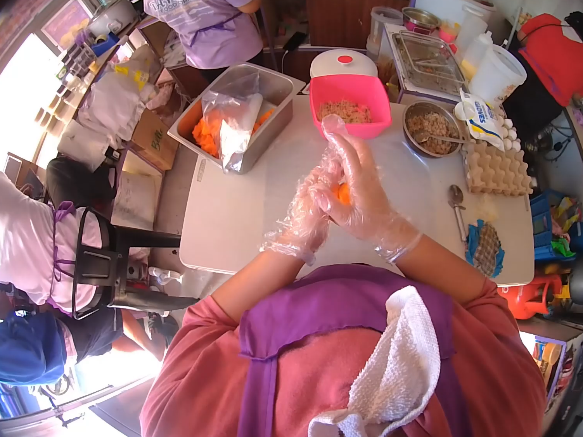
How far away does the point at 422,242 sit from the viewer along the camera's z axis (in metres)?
0.277

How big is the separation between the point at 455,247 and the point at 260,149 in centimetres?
63.0

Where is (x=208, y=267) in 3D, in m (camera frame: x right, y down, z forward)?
(-0.242, 0.139, 0.651)

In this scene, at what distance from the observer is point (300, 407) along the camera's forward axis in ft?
0.432

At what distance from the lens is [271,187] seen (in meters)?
0.660

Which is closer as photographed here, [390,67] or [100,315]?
[100,315]

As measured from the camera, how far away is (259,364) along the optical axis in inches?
7.06

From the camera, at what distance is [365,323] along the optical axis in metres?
0.174

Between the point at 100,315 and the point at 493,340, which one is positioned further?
the point at 100,315

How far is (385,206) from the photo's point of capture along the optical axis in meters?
0.278

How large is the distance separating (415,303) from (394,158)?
2.049ft

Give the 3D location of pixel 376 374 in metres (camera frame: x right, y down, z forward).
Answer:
(0.056, 0.104, 0.126)

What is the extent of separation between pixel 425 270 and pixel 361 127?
0.481 metres

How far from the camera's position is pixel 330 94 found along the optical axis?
0.673m

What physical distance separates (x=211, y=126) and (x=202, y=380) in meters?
0.581

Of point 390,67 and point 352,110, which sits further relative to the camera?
point 390,67

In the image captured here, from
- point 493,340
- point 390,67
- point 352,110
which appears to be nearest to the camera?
point 493,340

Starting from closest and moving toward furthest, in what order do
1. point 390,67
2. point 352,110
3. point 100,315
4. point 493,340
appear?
point 493,340 → point 352,110 → point 100,315 → point 390,67

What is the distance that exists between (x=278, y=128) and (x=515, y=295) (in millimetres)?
1399

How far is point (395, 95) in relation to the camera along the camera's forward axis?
2.611ft

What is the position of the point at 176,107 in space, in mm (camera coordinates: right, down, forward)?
(-892, -852, 1528)

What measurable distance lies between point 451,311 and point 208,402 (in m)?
0.260

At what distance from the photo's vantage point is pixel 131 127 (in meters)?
1.071
